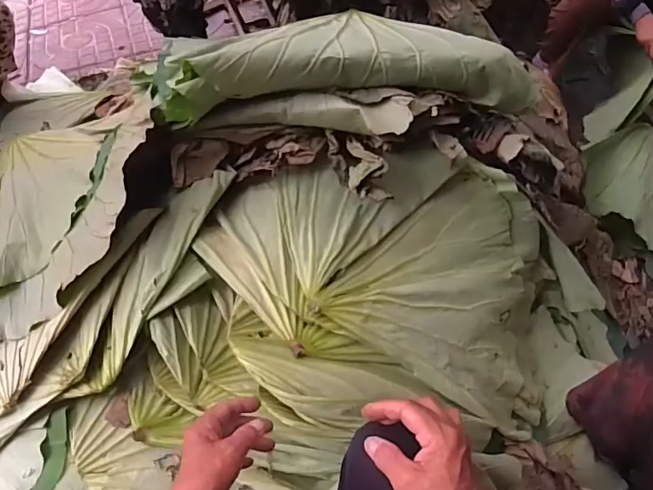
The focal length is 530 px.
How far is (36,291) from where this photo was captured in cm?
68.3

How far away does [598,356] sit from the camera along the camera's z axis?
1.008 m

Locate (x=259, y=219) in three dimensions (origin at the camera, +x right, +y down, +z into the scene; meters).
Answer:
(-0.090, -0.035, 0.715)

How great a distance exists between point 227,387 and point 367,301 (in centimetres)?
20.7

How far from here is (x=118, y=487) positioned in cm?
60.8

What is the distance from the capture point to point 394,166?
2.385ft

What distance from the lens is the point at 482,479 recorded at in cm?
54.4

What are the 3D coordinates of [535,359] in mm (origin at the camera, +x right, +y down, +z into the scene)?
(355, 177, 816)

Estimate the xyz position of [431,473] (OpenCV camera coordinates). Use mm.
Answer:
(83, 165, 358)

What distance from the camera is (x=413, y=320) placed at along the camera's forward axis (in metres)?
0.667

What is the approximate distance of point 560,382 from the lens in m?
0.798

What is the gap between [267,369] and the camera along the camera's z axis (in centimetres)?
59.3

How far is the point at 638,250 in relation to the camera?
113.7cm

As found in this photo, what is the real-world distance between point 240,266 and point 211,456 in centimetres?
30.3

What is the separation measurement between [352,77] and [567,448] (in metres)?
0.667

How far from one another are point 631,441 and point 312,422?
44.3cm
